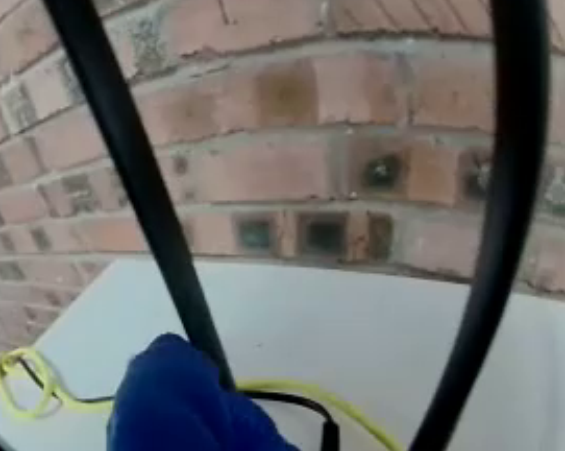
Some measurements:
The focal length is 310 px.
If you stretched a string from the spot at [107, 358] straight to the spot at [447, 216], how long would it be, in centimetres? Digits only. 30.9
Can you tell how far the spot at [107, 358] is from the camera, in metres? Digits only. 0.220
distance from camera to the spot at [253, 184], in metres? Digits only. 0.301
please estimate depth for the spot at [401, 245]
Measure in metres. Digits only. 0.296
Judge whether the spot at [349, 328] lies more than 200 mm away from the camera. Yes.
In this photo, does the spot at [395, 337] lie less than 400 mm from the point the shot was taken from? Yes.
